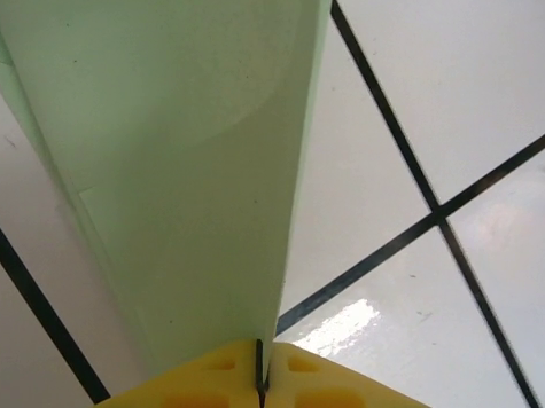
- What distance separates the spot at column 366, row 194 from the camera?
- From the viewpoint of this photo, the spot at column 366, row 194 is 4.9 in away.
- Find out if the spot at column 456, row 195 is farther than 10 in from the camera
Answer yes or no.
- no
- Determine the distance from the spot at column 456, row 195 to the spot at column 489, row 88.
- Taking depth into account, the spot at column 456, row 195 and the spot at column 489, row 88 are 1.3 in apart.
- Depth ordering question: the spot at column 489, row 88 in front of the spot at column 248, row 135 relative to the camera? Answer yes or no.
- no
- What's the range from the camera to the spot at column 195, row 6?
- The spot at column 195, row 6 sits 4.2 in from the camera.
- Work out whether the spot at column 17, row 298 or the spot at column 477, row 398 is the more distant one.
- As for the spot at column 17, row 298 and the spot at column 477, row 398, the farther away is the spot at column 477, row 398.
